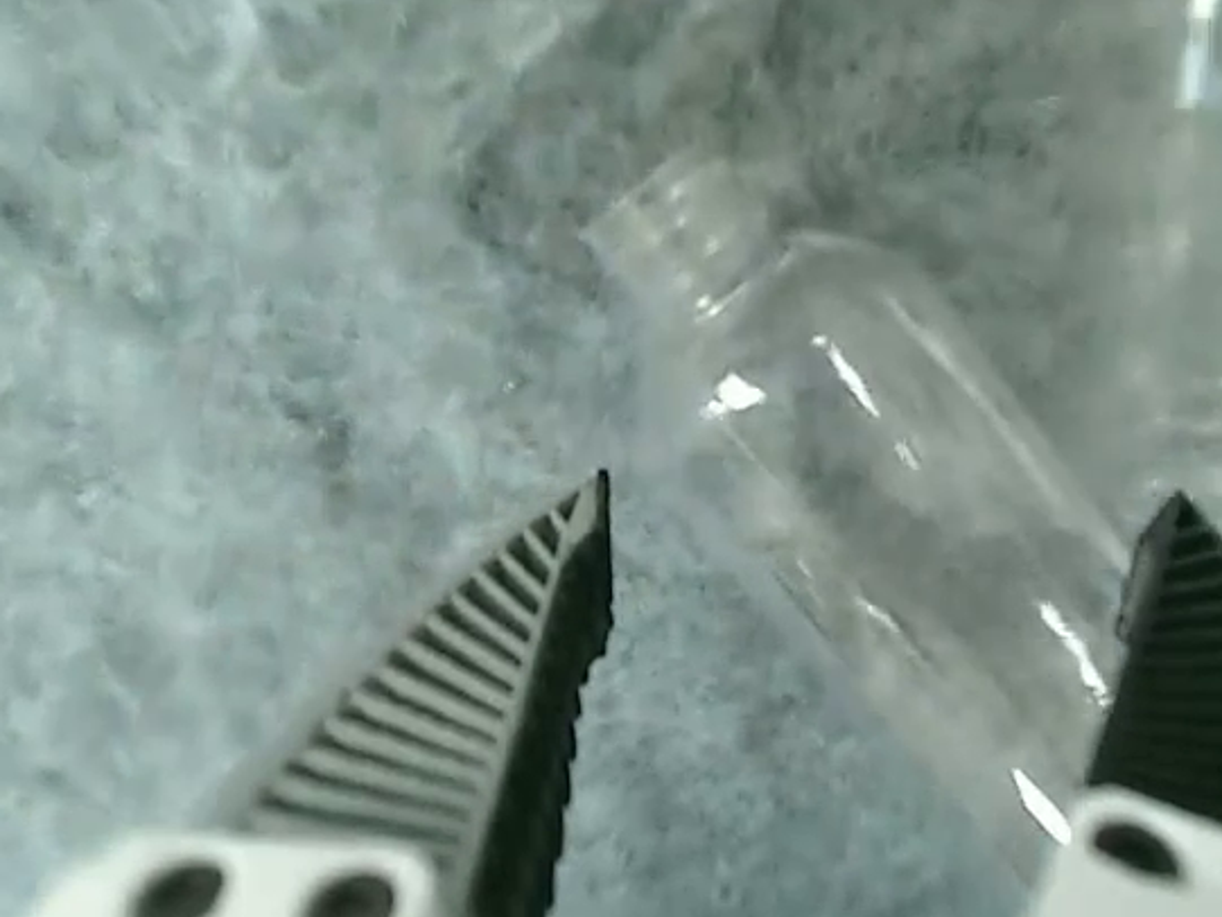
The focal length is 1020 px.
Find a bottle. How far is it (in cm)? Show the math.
Location: (825, 405)
Edge pixels: (760, 595), (1001, 387)
Apparent size = sqrt((1001 - 760)^2 + (595 - 387)^2) = 318 px
Actual size ≈ 4.5 cm
Depth = focal length * actual size / apparent size = 1020 * 4.5 / 318 = 14.4 cm
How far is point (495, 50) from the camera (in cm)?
13.1
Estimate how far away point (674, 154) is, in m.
0.134
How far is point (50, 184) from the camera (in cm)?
13.7
